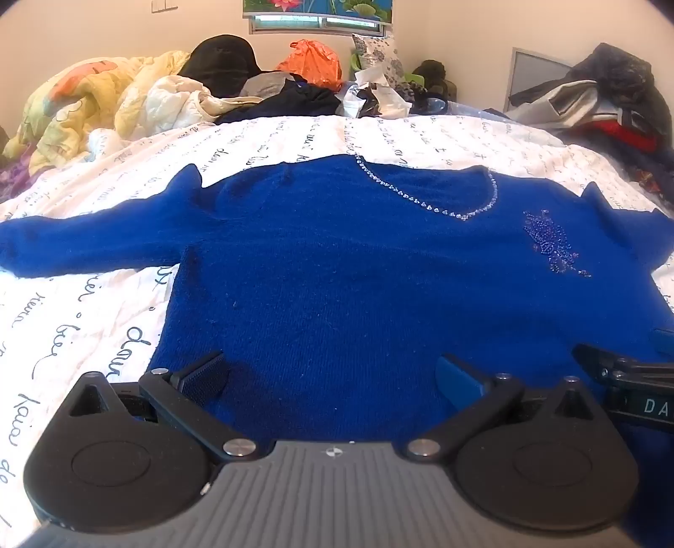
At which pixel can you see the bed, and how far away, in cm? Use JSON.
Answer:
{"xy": [105, 303], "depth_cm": 17.2}

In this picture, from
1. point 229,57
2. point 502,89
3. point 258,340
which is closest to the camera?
point 258,340

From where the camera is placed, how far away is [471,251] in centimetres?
21.6

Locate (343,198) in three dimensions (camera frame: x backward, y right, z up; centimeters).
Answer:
(-27.5, 1.1, 7.5)

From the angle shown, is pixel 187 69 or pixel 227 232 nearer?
pixel 227 232

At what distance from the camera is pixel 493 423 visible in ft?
0.23

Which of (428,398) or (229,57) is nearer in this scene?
(428,398)

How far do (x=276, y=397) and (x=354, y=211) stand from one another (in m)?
0.17

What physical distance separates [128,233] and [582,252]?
414mm

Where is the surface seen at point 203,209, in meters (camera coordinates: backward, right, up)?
(-0.242, -0.106, 0.061)

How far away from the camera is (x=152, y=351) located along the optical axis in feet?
0.48

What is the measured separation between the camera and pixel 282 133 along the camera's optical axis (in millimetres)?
477

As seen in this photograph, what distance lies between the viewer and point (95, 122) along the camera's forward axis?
0.54m

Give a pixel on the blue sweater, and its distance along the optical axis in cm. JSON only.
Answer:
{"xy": [358, 269], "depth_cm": 19.1}

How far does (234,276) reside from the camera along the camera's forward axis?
182 mm

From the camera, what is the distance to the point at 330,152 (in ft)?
1.27

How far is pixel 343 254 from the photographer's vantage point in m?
0.20

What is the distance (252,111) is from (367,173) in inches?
18.02

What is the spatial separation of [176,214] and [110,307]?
3.93 inches
